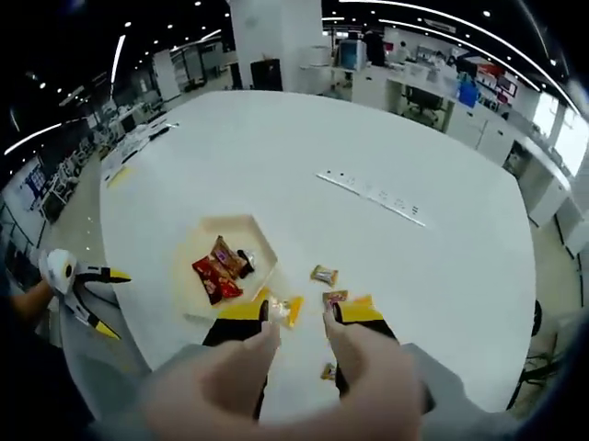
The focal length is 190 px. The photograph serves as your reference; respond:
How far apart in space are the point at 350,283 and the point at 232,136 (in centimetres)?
64.4

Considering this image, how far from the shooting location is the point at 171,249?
362 mm

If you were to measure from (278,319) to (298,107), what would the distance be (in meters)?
0.86

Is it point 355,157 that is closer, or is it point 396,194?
point 396,194

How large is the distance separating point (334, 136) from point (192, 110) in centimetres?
106.2

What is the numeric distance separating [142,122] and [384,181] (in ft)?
17.77

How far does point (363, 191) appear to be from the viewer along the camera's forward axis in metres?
0.43

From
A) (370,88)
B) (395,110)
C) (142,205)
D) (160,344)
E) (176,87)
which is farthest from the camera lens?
(176,87)

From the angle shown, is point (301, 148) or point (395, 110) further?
point (395, 110)

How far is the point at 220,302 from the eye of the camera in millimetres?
286

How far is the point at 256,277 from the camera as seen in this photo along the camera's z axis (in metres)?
0.31

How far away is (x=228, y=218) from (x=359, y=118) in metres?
0.66

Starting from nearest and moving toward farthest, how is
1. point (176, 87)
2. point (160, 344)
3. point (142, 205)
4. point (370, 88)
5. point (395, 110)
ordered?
point (160, 344)
point (142, 205)
point (370, 88)
point (395, 110)
point (176, 87)

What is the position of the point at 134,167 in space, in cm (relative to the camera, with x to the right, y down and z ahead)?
(-74.0, -24.6, 64.3)

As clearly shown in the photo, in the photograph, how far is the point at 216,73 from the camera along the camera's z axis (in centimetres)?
431.0

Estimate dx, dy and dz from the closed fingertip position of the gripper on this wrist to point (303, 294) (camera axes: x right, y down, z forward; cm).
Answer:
(-0.4, 5.8, 17.0)

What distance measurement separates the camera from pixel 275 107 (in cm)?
82.9

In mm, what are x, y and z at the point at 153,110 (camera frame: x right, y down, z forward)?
(-3841, -2945, 3551)

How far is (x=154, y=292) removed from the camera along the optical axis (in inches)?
11.77

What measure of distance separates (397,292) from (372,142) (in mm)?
474

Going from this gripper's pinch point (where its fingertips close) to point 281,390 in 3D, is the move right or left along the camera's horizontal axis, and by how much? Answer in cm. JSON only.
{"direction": "left", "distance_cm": 3.6}

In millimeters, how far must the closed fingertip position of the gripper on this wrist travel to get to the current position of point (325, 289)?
182

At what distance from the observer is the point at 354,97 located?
1937 millimetres

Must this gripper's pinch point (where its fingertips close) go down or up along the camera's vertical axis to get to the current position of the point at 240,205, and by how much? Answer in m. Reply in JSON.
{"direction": "up", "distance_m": 0.092}

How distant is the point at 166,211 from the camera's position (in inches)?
17.19

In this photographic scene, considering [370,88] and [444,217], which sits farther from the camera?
[370,88]

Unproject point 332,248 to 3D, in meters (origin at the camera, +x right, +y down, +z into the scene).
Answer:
(0.060, 0.047, 0.347)
